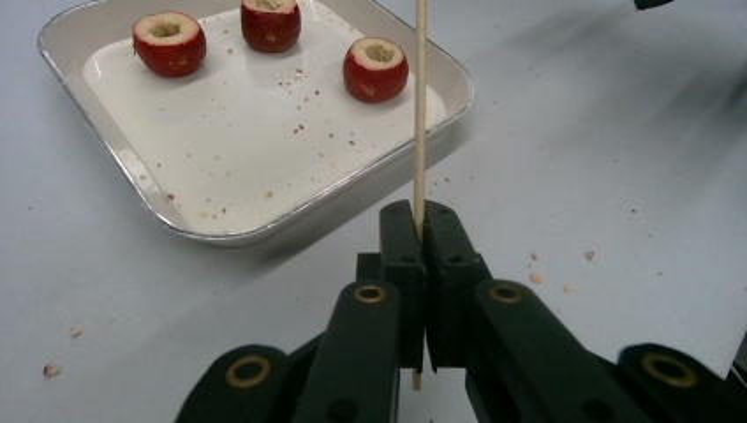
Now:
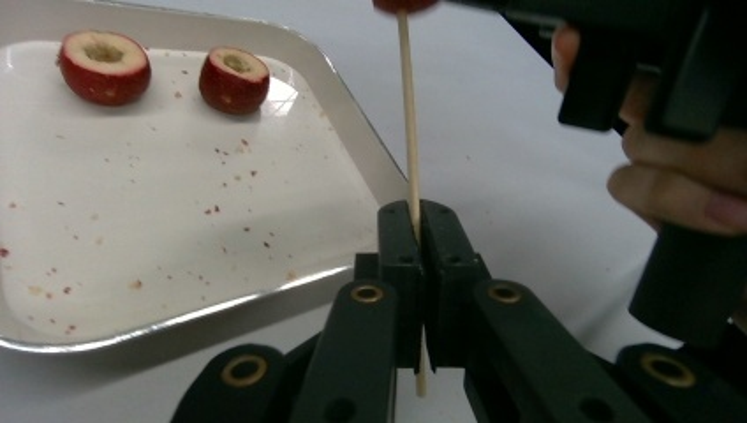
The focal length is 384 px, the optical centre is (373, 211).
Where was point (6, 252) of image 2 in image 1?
[172, 196]
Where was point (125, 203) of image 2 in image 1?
[232, 142]
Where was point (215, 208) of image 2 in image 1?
[300, 127]
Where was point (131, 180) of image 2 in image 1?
[228, 125]
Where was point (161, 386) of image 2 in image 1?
[318, 258]
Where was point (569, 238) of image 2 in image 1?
[620, 68]
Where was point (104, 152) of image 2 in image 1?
[199, 110]
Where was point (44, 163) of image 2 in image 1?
[163, 130]
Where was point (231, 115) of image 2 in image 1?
[278, 53]
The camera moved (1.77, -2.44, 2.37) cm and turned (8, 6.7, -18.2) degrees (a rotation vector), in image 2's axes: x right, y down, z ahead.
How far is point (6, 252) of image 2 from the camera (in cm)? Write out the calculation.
In image 1: (172, 196)
Lens distortion: small
Corrected for the turn = (172, 196) rotated by (-8, -6.7, 18.2) degrees = (121, 176)
Disparity in x = 121 - 6 = 115 px
Pixels from centre = 121 - 373 = -252 px
Depth = (focal length × move right - pixels from centre × move ahead) / disparity = (384 × 1.77 - (-252) × 2.37) / 115 = (679.68 - (-597.24)) / 115 = 1276.92 / 115 = 11.1 cm
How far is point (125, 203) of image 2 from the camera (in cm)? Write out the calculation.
In image 1: (232, 142)
Lens distortion: small
Corrected for the turn = (232, 142) rotated by (-8, -6.7, 18.2) degrees = (205, 145)
Disparity in x = 205 - 125 = 80 px
Pixels from centre = 205 - 373 = -168 px
Depth = (focal length × move right - pixels from centre × move ahead) / disparity = (384 × 1.77 - (-168) × 2.37) / 80 = (679.68 - (-398.16)) / 80 = 1077.84 / 80 = 13.5 cm
